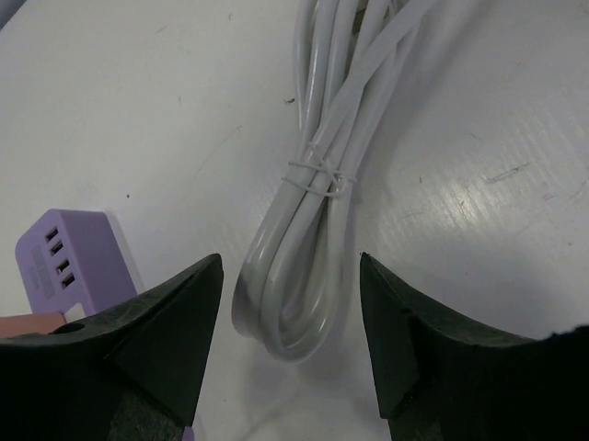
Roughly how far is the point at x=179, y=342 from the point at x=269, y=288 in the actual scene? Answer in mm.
48

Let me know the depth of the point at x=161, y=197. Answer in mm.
218

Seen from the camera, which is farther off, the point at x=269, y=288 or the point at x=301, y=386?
point at x=301, y=386

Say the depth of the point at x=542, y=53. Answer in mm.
144

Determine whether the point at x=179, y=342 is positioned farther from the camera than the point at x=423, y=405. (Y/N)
Y.

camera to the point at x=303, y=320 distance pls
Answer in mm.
152

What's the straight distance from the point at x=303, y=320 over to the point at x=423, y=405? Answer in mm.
86

